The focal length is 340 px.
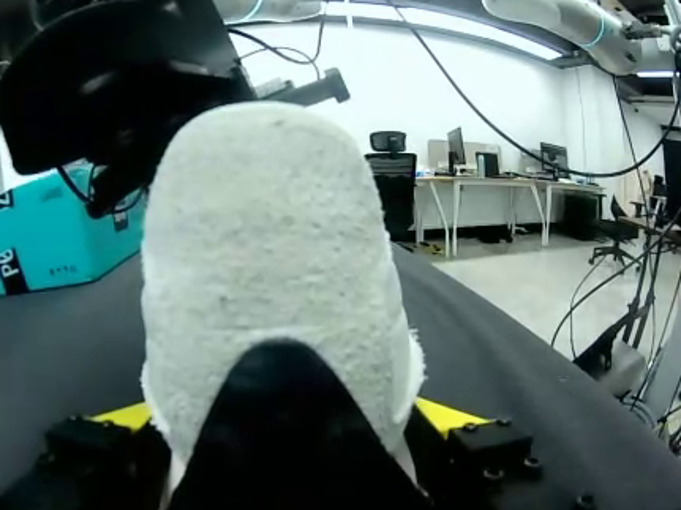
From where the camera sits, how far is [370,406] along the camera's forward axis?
2.55 inches

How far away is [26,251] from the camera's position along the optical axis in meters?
0.31

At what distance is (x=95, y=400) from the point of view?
0.14 m

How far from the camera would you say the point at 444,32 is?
2.94 meters

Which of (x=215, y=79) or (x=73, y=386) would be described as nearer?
(x=215, y=79)

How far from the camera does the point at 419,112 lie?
3239mm

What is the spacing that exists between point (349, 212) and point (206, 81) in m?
0.08

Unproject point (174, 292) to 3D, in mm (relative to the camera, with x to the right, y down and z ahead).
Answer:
(-33, 7, 61)

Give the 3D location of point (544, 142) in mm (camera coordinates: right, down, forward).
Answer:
(2462, -1358, 3262)

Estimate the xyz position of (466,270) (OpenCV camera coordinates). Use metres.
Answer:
(1.035, 0.109, 2.581)

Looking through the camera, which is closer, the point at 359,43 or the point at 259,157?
the point at 259,157

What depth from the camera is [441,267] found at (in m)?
2.71

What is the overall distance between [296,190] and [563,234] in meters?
4.75

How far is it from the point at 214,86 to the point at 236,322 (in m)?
0.09

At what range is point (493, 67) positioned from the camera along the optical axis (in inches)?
125.77

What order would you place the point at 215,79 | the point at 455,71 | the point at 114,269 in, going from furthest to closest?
the point at 455,71
the point at 114,269
the point at 215,79

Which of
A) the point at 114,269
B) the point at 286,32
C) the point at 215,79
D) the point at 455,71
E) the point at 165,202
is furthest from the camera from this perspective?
the point at 455,71

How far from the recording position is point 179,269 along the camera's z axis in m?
0.06

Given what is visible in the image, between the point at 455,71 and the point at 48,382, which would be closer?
the point at 48,382

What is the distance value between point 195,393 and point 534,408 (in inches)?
5.99

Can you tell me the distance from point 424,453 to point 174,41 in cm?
14.7

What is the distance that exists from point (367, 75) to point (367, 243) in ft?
11.49

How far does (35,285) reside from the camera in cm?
32.2
